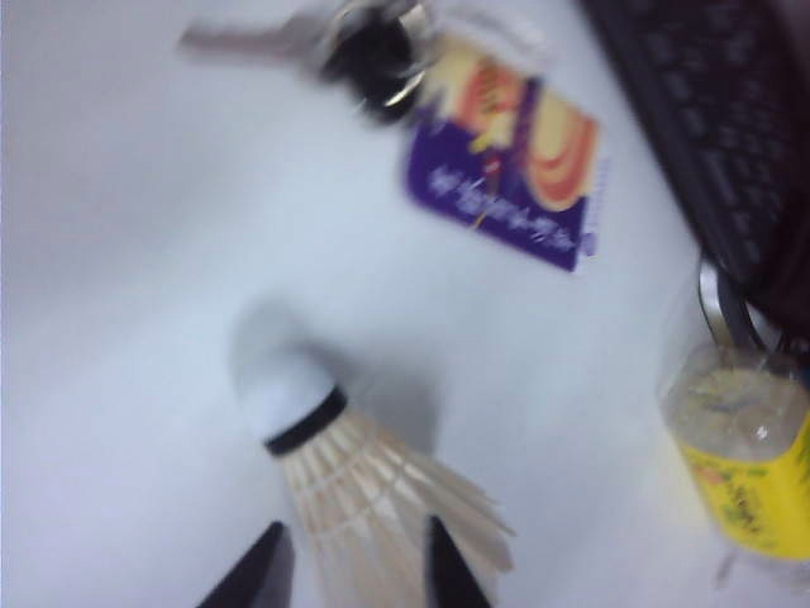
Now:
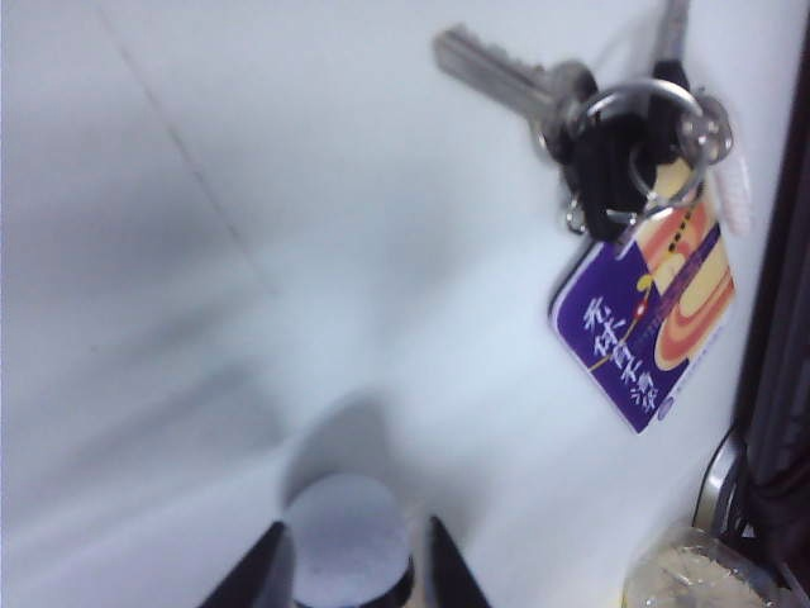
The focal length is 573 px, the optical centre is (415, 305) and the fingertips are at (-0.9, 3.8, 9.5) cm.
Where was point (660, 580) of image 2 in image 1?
[694, 403]
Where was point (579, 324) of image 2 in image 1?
[431, 195]
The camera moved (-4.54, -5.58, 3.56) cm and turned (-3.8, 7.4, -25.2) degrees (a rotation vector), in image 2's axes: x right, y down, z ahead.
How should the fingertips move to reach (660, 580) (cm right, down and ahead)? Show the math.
In image 1: (694, 403)
Lens distortion: small
Corrected for the turn = (694, 403) rotated by (3.8, -7.4, 25.2) degrees = (551, 449)
Shift in y = 449 - 580 = -131 px
Pixels from centre = 449 - 305 = 144 px
Depth = (focal length * move down - pixels from centre * move ahead) / shift = (573 * (-5.58) - 144 * 3.56) / (-131) = (-3197.34 - 512.64) / (-131) = -3709.98 / (-131) = 28.3 cm
Right of the camera = (x - centre x) * depth / focal length = (660 - 415) * 28.3 / 573 = 12.1 cm
Down from the camera = (y - centre y) * depth / focal length = (580 - 305) * 28.3 / 573 = 13.6 cm
Offset = (right, down, depth) - fingertips = (12.1, 13.6, 28.3) - (-0.9, 3.8, 9.5) = (13.0, 9.8, 18.8) cm
Between the fingers? no
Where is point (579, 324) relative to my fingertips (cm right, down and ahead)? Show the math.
In image 1: (431, 195)
Lens distortion: small
Corrected for the turn = (431, 195) rotated by (3.8, -7.4, 25.2) degrees = (413, 158)
Shift in x = 413 - 579 = -166 px
Pixels from centre = 413 - 415 = -2 px
Depth = (focal length * move right - pixels from centre * move ahead) / shift = (573 * (-4.54) - (-2) * 3.56) / (-166) = (-2601.42 - (-7.12)) / (-166) = -2594.3 / (-166) = 15.6 cm
Right of the camera = (x - centre x) * depth / focal length = (579 - 415) * 15.6 / 573 = 4.5 cm
Down from the camera = (y - centre y) * depth / focal length = (324 - 305) * 15.6 / 573 = 0.5 cm
Offset = (right, down, depth) - fingertips = (4.5, 0.5, 15.6) - (-0.9, 3.8, 9.5) = (5.4, -3.3, 6.1) cm
Between the fingers? no
